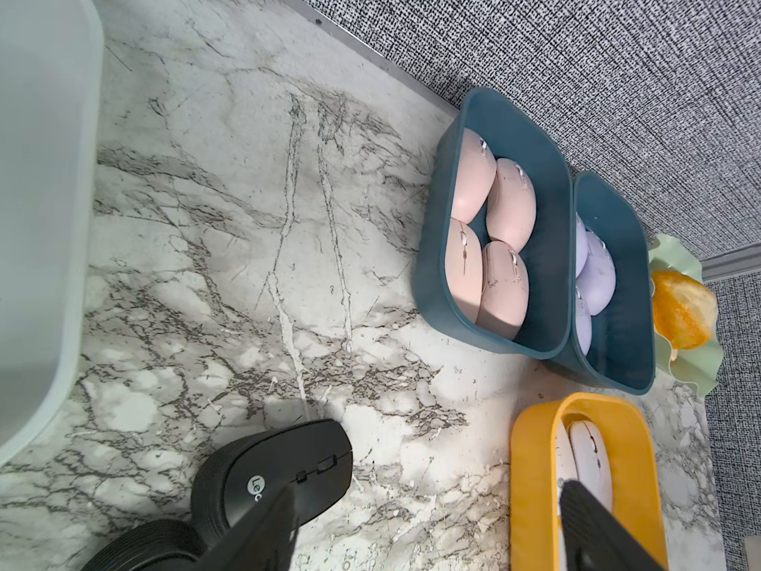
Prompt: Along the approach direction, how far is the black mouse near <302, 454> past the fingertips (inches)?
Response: 3.8 in.

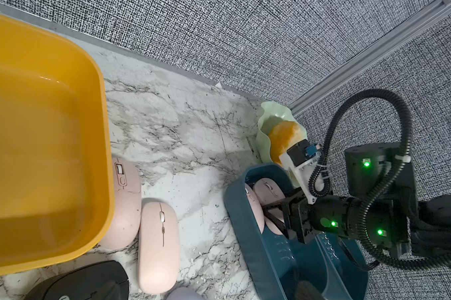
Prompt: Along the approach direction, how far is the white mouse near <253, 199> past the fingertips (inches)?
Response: 10.1 in.

